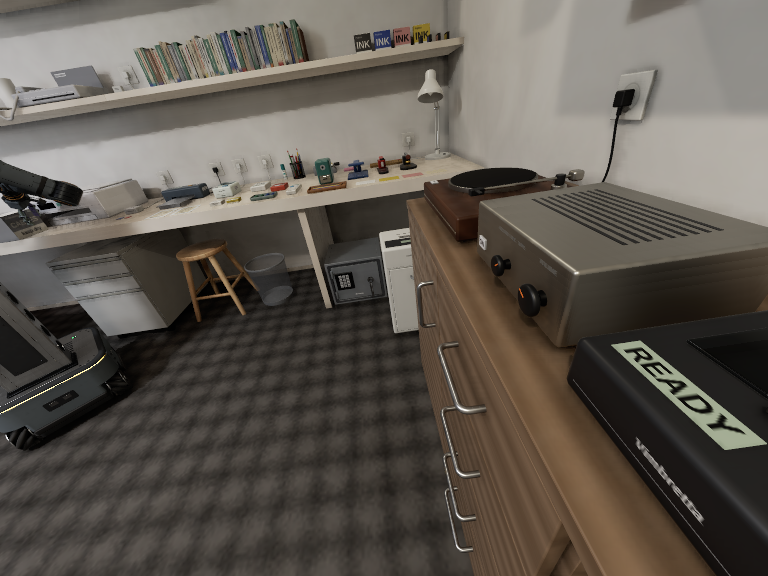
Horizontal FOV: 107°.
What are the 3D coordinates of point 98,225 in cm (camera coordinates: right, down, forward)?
(-149.1, -32.6, 147.8)

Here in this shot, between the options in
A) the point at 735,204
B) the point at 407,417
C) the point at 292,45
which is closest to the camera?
the point at 735,204

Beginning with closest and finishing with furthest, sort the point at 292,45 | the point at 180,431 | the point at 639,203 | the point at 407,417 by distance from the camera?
1. the point at 639,203
2. the point at 407,417
3. the point at 180,431
4. the point at 292,45

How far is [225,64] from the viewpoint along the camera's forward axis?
1.536 metres

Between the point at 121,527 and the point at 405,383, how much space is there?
106.6cm

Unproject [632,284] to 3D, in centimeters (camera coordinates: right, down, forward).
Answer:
(23.3, -0.3, 26.6)

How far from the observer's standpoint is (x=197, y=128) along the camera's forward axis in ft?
5.920

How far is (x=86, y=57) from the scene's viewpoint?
159.3 cm

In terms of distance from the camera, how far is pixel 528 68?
936 mm

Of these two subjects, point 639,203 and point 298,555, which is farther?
point 298,555

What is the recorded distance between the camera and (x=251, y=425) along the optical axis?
3.859 feet

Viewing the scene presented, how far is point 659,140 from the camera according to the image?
55.4 cm

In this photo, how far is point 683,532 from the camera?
0.172 metres

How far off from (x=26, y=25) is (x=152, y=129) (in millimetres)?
658

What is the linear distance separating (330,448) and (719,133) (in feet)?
4.168

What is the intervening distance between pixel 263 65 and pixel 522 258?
1877mm

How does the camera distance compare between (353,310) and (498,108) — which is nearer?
(498,108)

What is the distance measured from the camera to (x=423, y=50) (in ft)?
4.735

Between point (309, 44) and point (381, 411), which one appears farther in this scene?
point (309, 44)

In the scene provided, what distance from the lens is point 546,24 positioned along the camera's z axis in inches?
32.28

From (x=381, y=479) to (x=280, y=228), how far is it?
1831mm

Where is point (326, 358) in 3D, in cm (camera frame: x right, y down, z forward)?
(-29.4, 36.0, 144.8)

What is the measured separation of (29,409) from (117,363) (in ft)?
1.011
